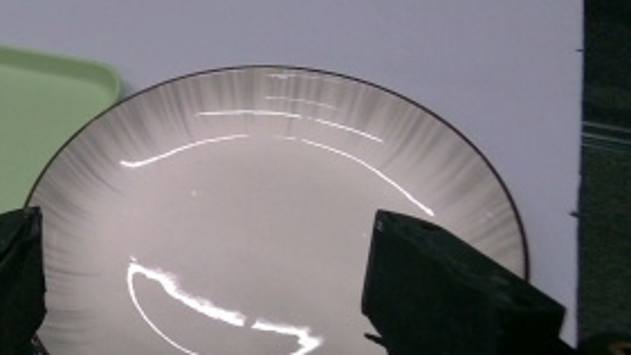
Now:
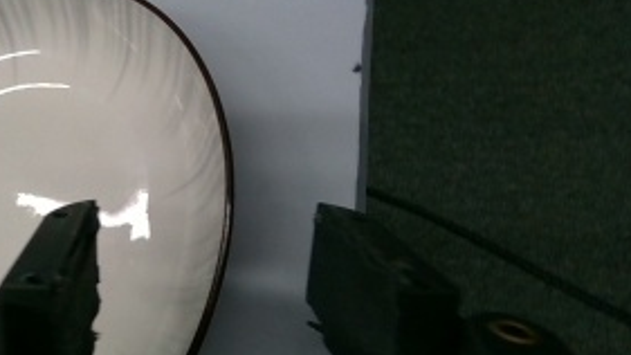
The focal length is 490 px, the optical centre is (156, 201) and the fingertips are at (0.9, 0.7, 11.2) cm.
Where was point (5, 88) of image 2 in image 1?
[275, 135]
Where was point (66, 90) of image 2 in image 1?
[331, 154]
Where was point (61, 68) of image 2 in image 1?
[331, 138]
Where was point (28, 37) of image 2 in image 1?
[310, 108]
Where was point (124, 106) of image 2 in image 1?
[393, 177]
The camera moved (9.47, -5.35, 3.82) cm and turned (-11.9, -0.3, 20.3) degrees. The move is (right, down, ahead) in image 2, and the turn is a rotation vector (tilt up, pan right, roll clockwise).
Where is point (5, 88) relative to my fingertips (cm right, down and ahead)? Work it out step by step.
In image 1: (275, 135)
Lens distortion: small
With the camera's turn undone = (275, 135) rotated by (11.9, 0.3, -20.3) degrees = (234, -12)
Shift in x = 234 - 5 = 229 px
Pixels from centre = 234 - 156 = 78 px
Depth = (focal length * move right - pixels from centre * move ahead) / shift = (490 * 9.47 - 78 * 3.82) / 229 = (4640.3 - 297.96) / 229 = 4342.34 / 229 = 19.0 cm
Right of the camera = (x - centre x) * depth / focal length = (5 - 156) * 19.0 / 490 = -5.9 cm
Down from the camera = (y - centre y) * depth / focal length = (88 - 201) * 19.0 / 490 = -4.4 cm
Offset = (right, down, depth) - fingertips = (-5.9, -4.4, 19.0) - (0.9, 0.7, 11.2) = (-6.8, -5.1, 7.8) cm
Would closing now pinch that exact spot? no
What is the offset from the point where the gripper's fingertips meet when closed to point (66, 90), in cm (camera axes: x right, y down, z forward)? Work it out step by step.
In image 1: (331, 154)
Lens distortion: small
With the camera's turn undone = (331, 154) rotated by (11.9, 0.3, -20.3) degrees = (296, -14)
Shift in x = 296 - 66 = 230 px
Pixels from centre = 296 - 156 = 140 px
Depth = (focal length * move right - pixels from centre * move ahead) / shift = (490 * 9.47 - 140 * 3.82) / 230 = (4640.3 - 534.8) / 230 = 4105.5 / 230 = 17.9 cm
Right of the camera = (x - centre x) * depth / focal length = (66 - 156) * 17.9 / 490 = -3.3 cm
Down from the camera = (y - centre y) * depth / focal length = (90 - 201) * 17.9 / 490 = -4.1 cm
Offset = (right, down, depth) - fingertips = (-3.3, -4.1, 17.9) - (0.9, 0.7, 11.2) = (-4.2, -4.8, 6.7) cm
Would closing now pinch that exact spot? no
